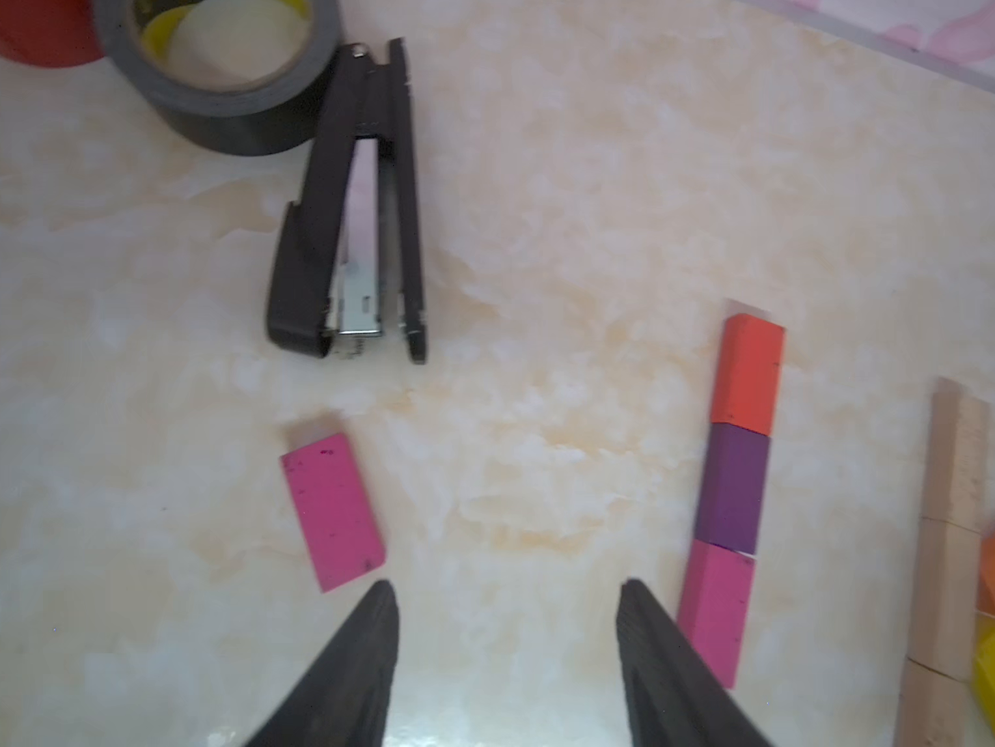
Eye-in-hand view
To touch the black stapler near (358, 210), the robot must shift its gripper 7.2 cm to the left, 5.0 cm up and 15.5 cm forward.
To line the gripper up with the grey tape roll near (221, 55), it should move 15.3 cm to the left and 11.6 cm up.
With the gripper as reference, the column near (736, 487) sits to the right.
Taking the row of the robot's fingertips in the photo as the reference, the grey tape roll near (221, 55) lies above it.
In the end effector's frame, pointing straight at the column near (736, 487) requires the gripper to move down.
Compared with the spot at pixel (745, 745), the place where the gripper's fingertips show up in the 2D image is higher.
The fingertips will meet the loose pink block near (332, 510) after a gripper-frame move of 7.9 cm to the left, 6.1 cm down and 8.4 cm forward.
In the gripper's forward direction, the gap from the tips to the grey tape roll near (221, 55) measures 21.4 cm.
